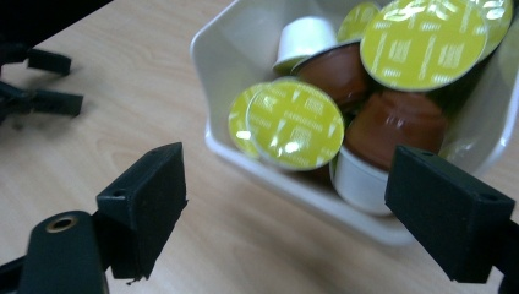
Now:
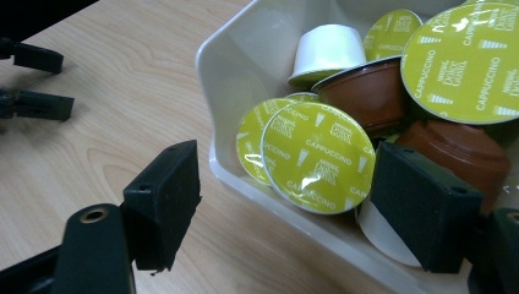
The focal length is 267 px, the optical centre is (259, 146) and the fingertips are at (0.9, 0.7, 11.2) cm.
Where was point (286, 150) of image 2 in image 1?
[267, 120]
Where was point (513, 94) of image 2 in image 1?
[445, 66]
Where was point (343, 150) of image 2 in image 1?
[315, 119]
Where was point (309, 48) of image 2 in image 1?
[288, 38]
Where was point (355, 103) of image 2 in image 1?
[326, 81]
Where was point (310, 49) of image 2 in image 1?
[289, 39]
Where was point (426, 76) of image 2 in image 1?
[379, 55]
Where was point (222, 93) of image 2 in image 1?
[215, 81]
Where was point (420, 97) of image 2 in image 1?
[375, 72]
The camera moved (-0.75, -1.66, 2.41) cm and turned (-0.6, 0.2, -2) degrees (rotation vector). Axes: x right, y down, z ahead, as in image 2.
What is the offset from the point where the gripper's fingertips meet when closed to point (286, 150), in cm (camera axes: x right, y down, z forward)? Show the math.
Same point in image 1: (267, 120)
Lens distortion: small
With the camera's turn undone = (267, 120) rotated by (0.6, -0.2, 2) degrees = (267, 117)
Shift in y = 117 - 150 = -33 px
Pixels from centre = 117 - 146 = -29 px
Depth = (focal length * move down - pixels from centre * move ahead) / shift = (267 * (-1.66) - (-29) * 2.41) / (-33) = (-443.22 - (-69.89)) / (-33) = -373.33 / (-33) = 11.3 cm
Right of the camera = (x - centre x) * depth / focal length = (286 - 259) * 11.3 / 267 = 1.1 cm
Down from the camera = (y - centre y) * depth / focal length = (150 - 146) * 11.3 / 267 = 0.2 cm
Offset = (right, down, depth) - fingertips = (1.1, 0.2, 11.3) - (0.9, 0.7, 11.2) = (0.2, -0.5, 0.1) cm
If I closed now, would that point be between the fingertips? yes
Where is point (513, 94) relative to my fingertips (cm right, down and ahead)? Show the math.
Same point in image 1: (445, 66)
Lens distortion: small
With the camera's turn undone = (445, 66) rotated by (0.6, -0.2, 2) degrees = (447, 70)
Shift in x = 447 - 513 = -66 px
Pixels from centre = 447 - 259 = 188 px
Depth = (focal length * move right - pixels from centre * move ahead) / shift = (267 * (-0.75) - 188 * 2.41) / (-66) = (-200.25 - 453.08) / (-66) = -653.33 / (-66) = 9.9 cm
Right of the camera = (x - centre x) * depth / focal length = (513 - 259) * 9.9 / 267 = 9.4 cm
Down from the camera = (y - centre y) * depth / focal length = (94 - 146) * 9.9 / 267 = -1.9 cm
Offset = (right, down, depth) - fingertips = (9.4, -1.9, 9.9) - (0.9, 0.7, 11.2) = (8.5, -2.6, -1.3) cm
If I closed now, would that point be between the fingertips? no
